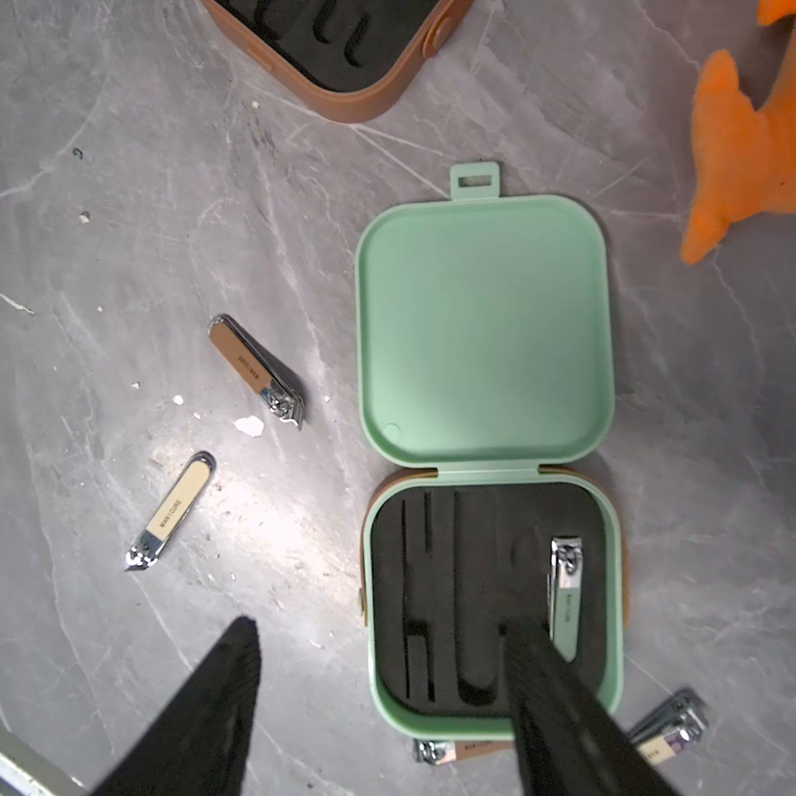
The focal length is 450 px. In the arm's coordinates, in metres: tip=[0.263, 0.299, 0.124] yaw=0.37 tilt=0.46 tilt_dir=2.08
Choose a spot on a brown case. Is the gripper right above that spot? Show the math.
Brown case: at (346, 106)
Going straight down, the gripper lands at: (375, 517)
Gap right in the image ≈ -0.015 m
Gap up in the image ≈ 0.161 m
Image right, in the arm's axes = (cos(yaw), sin(yaw)) = (cos(0.37), sin(0.37)) = (0.932, 0.362)
Image up, in the arm's axes = (-sin(yaw), cos(yaw)) = (-0.362, 0.932)
Move = gap right × image right + gap up × image up = -0.015 × (0.932, 0.362) + 0.161 × (-0.362, 0.932) = (-0.072, 0.145) m
New position = tip + move = (0.263, 0.299) + (-0.072, 0.145) = (0.191, 0.444) m
Distance to move = √((-0.072)² + 0.145²) = 0.162 m
Lined up (within 0.02 m)? 0.162 ≥ 0.02, so no
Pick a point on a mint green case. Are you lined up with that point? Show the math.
Mint green case: at (484, 301)
Going straight down, the gripper lands at: (375, 517)
Gap right in the image ≈ 0.047 m
Gap up in the image ≈ 0.089 m
Image right, in the arm's axes = (cos(yaw), sin(yaw)) = (cos(0.37), sin(0.37)) = (0.932, 0.362)
Image up, in the arm's axes = (-sin(yaw), cos(yaw)) = (-0.362, 0.932)
Move = gap right × image right + gap up × image up = 0.047 × (0.932, 0.362) + 0.089 × (-0.362, 0.932) = (0.012, 0.100) m
New position = tip + move = (0.263, 0.299) + (0.012, 0.100) = (0.275, 0.399) m
Distance to move = √(0.012² + 0.100²) = 0.101 m
Lined up (within 0.02 m)? 0.101 ≥ 0.02, so no
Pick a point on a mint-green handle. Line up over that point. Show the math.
Mint-green handle: at (479, 170)
Going straight down, the gripper lands at: (375, 517)
Gap right in the image ≈ 0.043 m
Gap up in the image ≈ 0.141 m
Image right, in the arm's axes = (cos(yaw), sin(yaw)) = (cos(0.37), sin(0.37)) = (0.932, 0.362)
Image up, in the arm's axes = (-sin(yaw), cos(yaw)) = (-0.362, 0.932)
Move = gap right × image right + gap up × image up = 0.043 × (0.932, 0.362) + 0.141 × (-0.362, 0.932) = (-0.011, 0.147) m
New position = tip + move = (0.263, 0.299) + (-0.011, 0.147) = (0.252, 0.446) m
Distance to move = √((-0.011)² + 0.147²) = 0.147 m
Lined up to begin with (within 0.02 m)? 0.147 ≥ 0.02, so no
